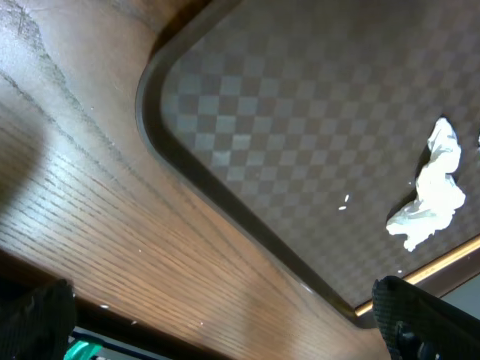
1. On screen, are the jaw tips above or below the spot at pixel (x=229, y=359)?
above
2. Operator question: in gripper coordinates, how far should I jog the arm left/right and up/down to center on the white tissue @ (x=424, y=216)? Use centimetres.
right 18.2 cm, down 8.4 cm
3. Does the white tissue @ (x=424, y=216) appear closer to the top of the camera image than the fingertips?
yes
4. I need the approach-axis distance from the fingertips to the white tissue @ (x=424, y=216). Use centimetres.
around 17.5 cm
